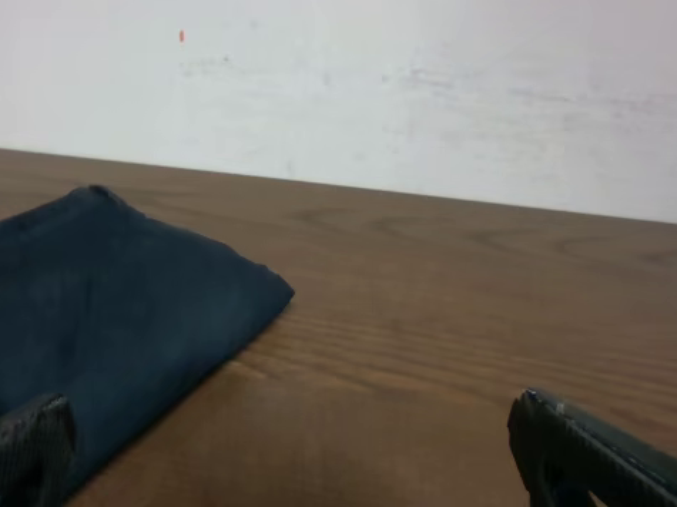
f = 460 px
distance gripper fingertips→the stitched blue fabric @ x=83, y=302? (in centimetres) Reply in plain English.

Looks like 25.4 cm.

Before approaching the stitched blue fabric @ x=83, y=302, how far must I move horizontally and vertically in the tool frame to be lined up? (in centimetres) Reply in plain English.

Move 14.0 cm to the left and 9.4 cm down.

